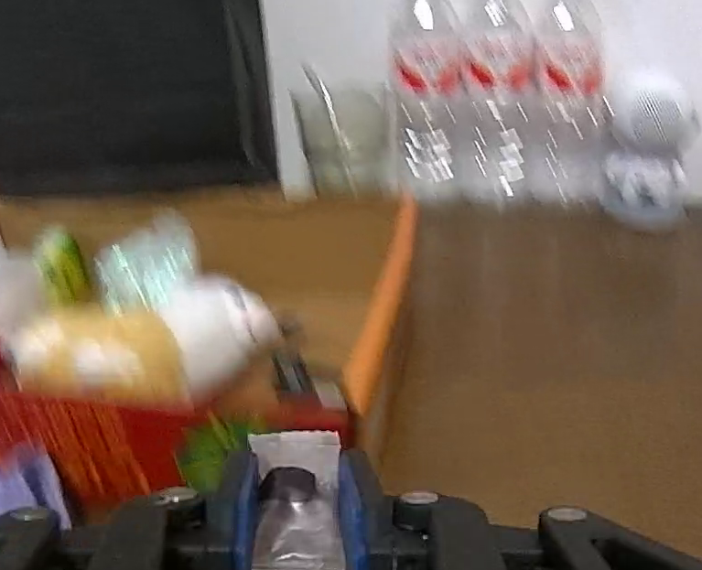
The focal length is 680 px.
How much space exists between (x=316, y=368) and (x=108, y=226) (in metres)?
0.201

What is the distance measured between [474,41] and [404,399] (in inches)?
13.43

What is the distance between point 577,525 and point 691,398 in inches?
11.54

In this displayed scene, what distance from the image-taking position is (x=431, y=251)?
20.79 inches

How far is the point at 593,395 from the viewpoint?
1.130 feet

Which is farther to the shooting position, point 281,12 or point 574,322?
point 281,12

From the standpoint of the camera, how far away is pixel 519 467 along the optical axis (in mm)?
298

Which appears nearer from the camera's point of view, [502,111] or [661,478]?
[661,478]

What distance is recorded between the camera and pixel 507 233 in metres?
0.556

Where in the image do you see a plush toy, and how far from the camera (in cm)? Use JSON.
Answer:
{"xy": [132, 350], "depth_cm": 30.1}

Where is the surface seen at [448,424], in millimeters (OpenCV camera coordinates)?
(48, 68, 331)

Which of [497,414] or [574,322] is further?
[574,322]

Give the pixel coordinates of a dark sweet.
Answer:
[296,497]

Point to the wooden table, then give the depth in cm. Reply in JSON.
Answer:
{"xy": [662, 378], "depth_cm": 35.3}

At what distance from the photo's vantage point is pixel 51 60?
537mm

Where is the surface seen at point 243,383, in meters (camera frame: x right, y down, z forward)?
(-0.057, 0.053, 0.361)

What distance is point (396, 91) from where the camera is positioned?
576 mm

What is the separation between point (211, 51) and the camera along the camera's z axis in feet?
1.686

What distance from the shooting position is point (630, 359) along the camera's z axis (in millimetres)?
373

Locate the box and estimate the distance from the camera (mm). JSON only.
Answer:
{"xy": [387, 306], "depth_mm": 291}

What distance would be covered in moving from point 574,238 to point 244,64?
307 millimetres
